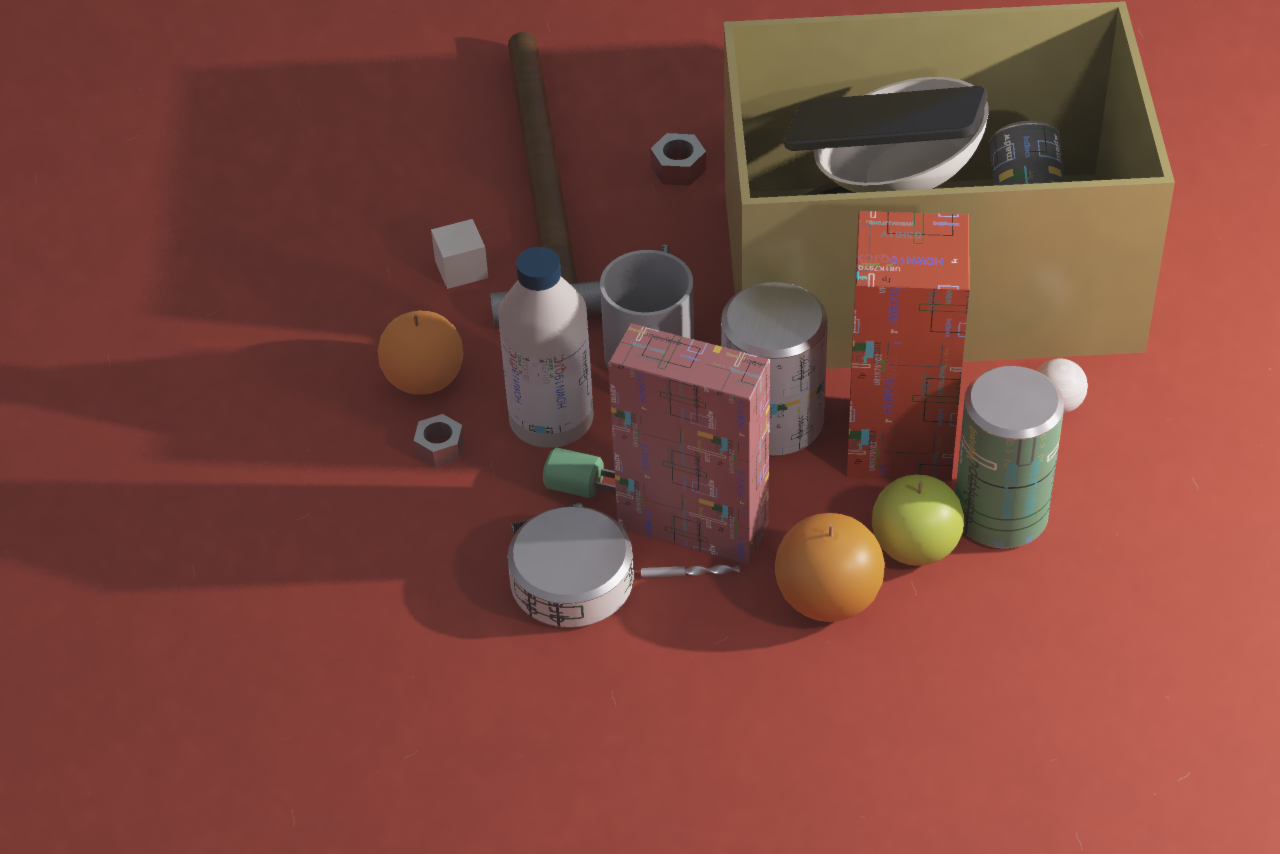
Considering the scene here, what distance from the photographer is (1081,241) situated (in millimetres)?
1770

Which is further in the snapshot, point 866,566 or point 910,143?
point 910,143

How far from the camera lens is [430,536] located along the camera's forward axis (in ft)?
5.774

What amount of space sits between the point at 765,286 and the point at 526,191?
310 millimetres

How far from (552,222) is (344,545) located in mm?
331

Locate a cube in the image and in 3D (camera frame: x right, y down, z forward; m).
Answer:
[459, 253], at (-0.137, -0.132, 1.903)

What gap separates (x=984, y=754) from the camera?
5.322 feet

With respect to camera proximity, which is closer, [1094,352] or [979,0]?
[1094,352]

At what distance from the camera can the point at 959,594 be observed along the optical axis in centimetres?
171.1

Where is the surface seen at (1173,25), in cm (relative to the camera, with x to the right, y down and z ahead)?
(45.0, -33.9, 211.0)

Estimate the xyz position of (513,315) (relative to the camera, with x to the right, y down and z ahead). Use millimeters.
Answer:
(-88, -77, 1734)

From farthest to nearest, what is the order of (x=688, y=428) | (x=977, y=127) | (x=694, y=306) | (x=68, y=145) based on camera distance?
(x=68, y=145) > (x=694, y=306) > (x=977, y=127) > (x=688, y=428)

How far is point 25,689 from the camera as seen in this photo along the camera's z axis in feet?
5.516

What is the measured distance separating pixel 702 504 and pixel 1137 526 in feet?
1.010

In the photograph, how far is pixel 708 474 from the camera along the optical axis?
5.507 feet

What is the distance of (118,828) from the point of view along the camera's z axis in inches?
63.18

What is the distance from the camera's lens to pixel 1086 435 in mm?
1804

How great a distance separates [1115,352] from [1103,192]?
0.164 metres
